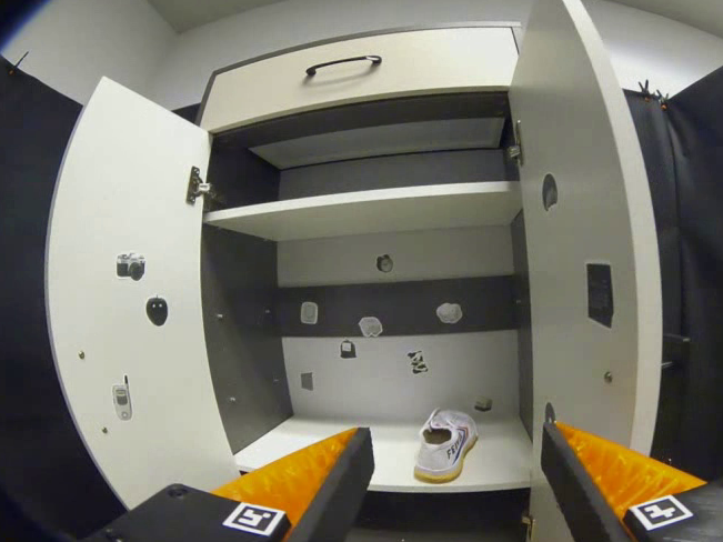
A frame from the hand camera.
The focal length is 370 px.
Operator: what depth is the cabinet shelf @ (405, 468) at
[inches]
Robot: Approximately 18.3 inches.
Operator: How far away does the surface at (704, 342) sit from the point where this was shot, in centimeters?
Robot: Approximately 63.9 centimeters.
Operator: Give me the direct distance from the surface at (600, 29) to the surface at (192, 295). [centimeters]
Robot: Approximately 178.4 centimeters.
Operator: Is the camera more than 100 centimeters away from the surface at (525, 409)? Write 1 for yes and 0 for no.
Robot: 0
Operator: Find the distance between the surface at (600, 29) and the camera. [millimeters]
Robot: Approximately 935 millimeters.
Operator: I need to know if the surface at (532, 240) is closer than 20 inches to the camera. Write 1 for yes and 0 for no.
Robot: 1
